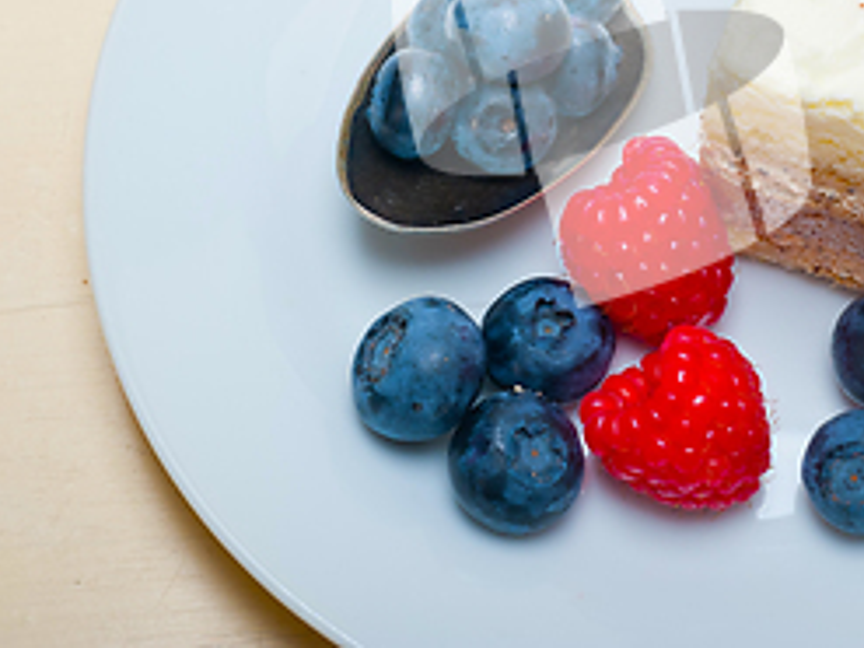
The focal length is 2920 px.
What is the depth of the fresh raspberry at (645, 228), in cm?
37.7
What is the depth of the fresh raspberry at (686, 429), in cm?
36.6
